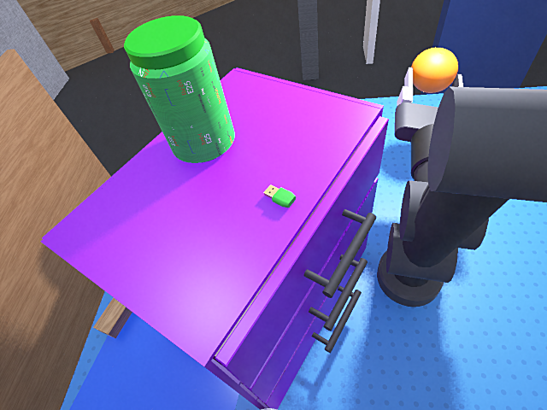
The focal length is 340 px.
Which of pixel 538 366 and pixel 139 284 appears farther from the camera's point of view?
pixel 538 366

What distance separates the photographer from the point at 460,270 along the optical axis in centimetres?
60.7

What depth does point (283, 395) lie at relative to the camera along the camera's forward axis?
19.84 inches

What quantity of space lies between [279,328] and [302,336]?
129mm

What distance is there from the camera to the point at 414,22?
7.564ft

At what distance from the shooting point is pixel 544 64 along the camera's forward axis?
1.863m

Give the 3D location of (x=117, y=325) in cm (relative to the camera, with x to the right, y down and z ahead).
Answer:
(-28.0, 21.7, 60.8)

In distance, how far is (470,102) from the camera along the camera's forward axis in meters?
0.233

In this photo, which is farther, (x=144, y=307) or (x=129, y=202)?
(x=129, y=202)

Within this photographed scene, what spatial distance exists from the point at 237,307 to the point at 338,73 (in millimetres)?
2039

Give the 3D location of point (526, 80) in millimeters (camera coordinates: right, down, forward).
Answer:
(1349, -662, 1800)

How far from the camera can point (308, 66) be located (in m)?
1.981

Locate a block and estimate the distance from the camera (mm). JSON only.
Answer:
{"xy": [113, 319], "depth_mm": 607}

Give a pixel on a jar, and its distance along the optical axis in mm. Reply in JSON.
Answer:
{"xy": [181, 86], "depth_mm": 304}

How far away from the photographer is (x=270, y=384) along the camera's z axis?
406mm

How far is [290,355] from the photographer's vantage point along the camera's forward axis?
438mm

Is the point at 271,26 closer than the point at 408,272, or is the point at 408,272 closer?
the point at 408,272

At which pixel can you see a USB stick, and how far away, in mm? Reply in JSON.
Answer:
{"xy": [280, 196], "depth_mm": 331}

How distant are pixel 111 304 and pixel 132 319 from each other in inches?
1.86

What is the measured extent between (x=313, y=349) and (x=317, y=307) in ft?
0.433
